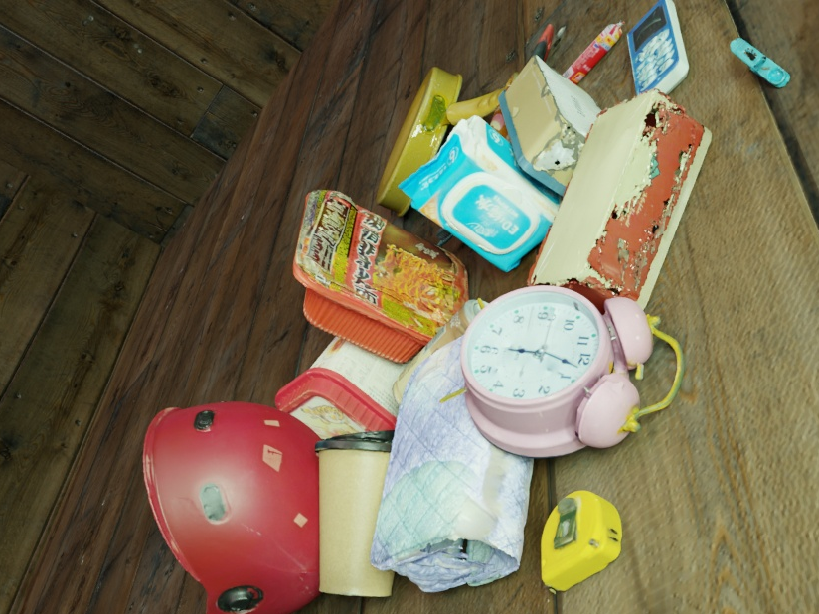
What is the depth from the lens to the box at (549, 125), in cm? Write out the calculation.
Opposite edges: (500, 96), (579, 155)
True size across the view: about 9.0 cm
Size in pixels = sqrt((579 - 500)^2 + (155 - 96)^2) = 99 px
Focal length: about 910 px
Distance from the camera = focal length * true size / size in pixels = 910 * 9.0 / 99 = 82.7 cm
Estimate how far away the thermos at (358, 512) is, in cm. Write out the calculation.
Opposite edges: (354, 434), (356, 596)
True size across the view: about 13.9 cm
Size in pixels = sqrt((356 - 354)^2 + (596 - 434)^2) = 162 px
Distance from the camera = focal length * true size / size in pixels = 910 * 13.9 / 162 = 78.1 cm
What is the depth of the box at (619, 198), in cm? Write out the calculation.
Opposite edges: (664, 94), (585, 296)
True size across the view: about 16.6 cm
Size in pixels = sqrt((664 - 585)^2 + (296 - 94)^2) = 217 px
Distance from the camera = focal length * true size / size in pixels = 910 * 16.6 / 217 = 69.6 cm
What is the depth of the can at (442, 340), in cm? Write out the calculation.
Opposite edges: (481, 298), (393, 395)
True size across the view: about 11.7 cm
Size in pixels = sqrt((481 - 393)^2 + (395 - 298)^2) = 131 px
Distance from the camera = focal length * true size / size in pixels = 910 * 11.7 / 131 = 81.3 cm
